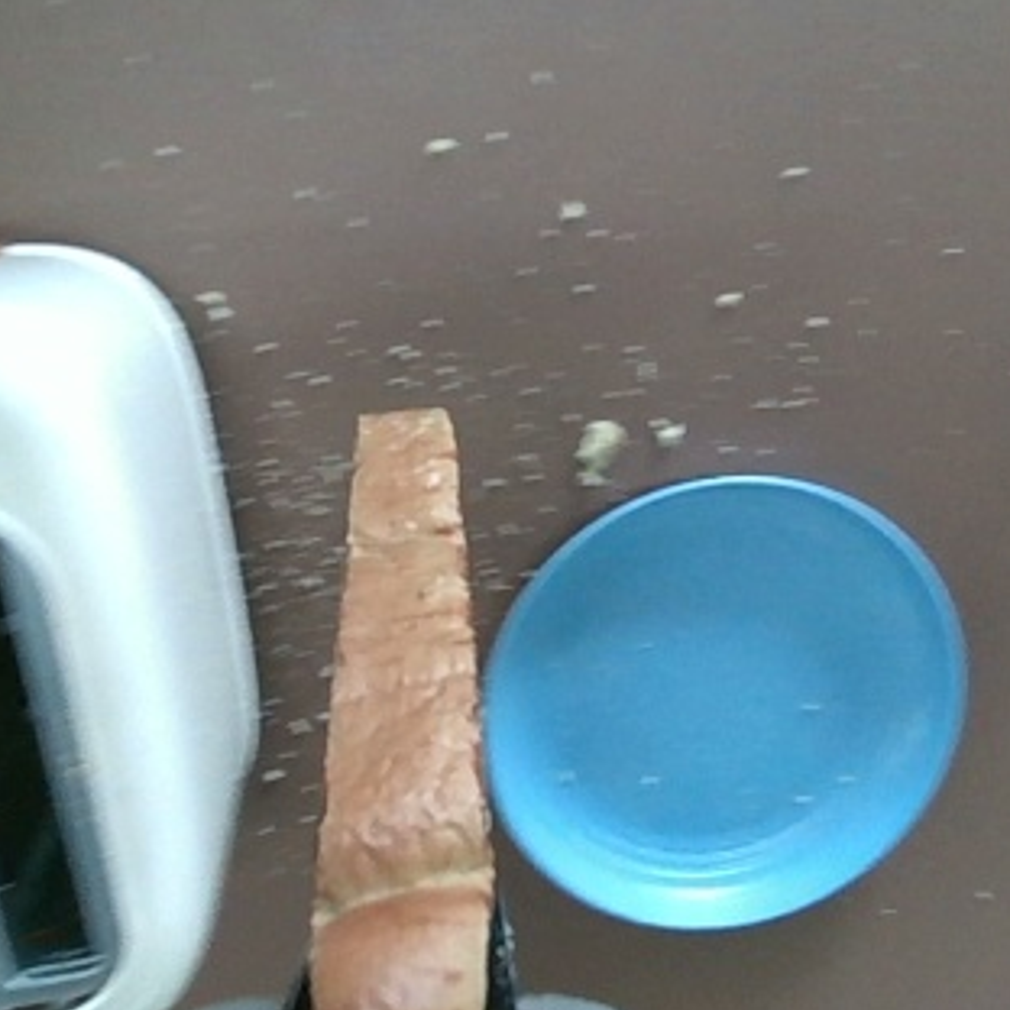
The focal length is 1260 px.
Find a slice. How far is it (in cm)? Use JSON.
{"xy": [406, 882], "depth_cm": 13.3}
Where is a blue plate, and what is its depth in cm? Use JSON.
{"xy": [723, 687], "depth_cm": 52.0}
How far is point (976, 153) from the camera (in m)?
0.480
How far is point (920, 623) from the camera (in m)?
0.508
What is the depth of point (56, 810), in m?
0.343
